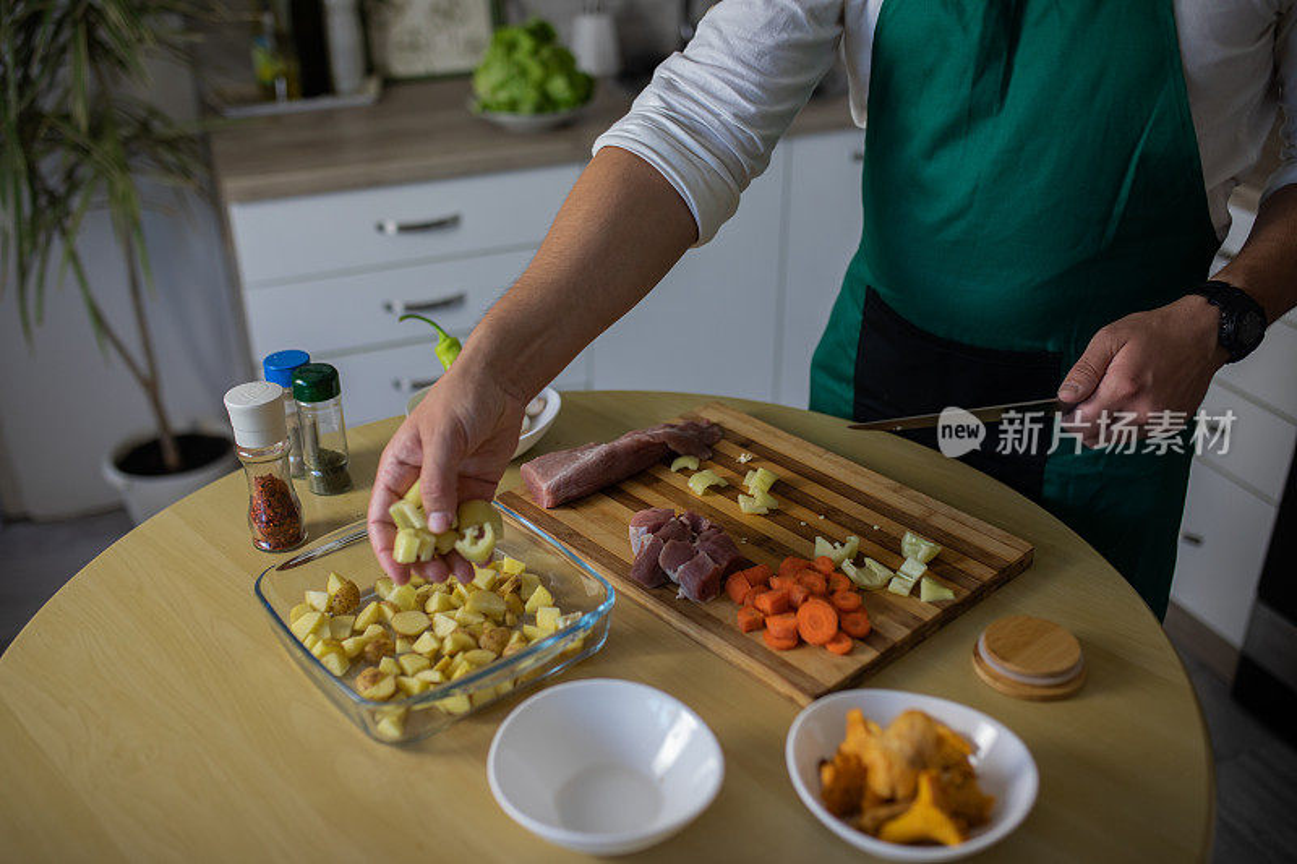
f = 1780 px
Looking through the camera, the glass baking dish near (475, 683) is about 130.6 cm away.
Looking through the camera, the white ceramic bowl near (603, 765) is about 128.6 cm away.
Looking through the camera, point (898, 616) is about 141.3 cm away.
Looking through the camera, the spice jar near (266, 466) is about 150.5 cm away.
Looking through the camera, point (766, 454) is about 165.5 cm away.
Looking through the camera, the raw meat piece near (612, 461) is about 158.7 cm away.
